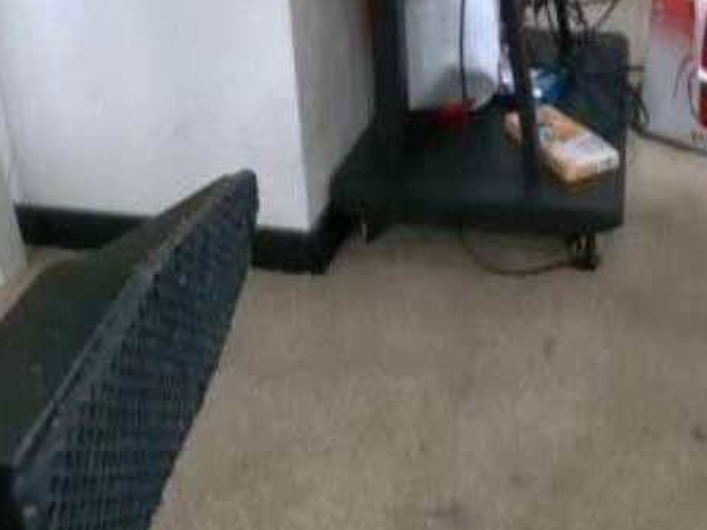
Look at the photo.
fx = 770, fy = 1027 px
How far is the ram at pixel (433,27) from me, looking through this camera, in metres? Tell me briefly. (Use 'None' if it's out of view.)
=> None
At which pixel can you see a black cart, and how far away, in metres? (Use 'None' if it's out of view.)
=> (453,161), 1.115 m
